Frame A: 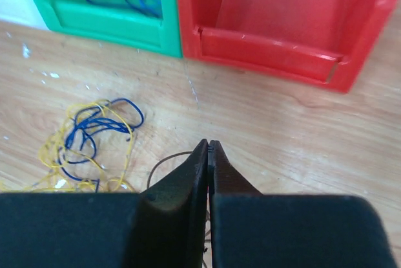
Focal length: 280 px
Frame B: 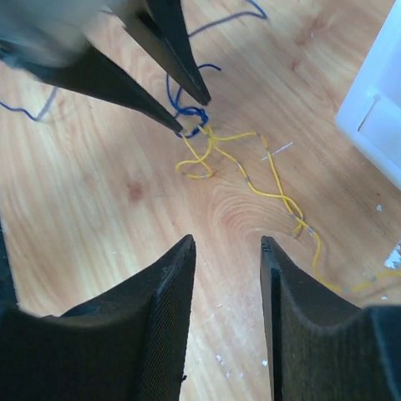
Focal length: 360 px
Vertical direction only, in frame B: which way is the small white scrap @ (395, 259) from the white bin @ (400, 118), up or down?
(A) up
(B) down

B

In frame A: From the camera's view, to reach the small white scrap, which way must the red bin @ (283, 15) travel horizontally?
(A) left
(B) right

A

